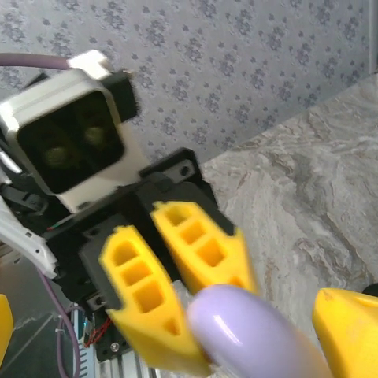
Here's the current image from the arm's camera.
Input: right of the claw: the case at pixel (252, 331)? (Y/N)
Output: Y
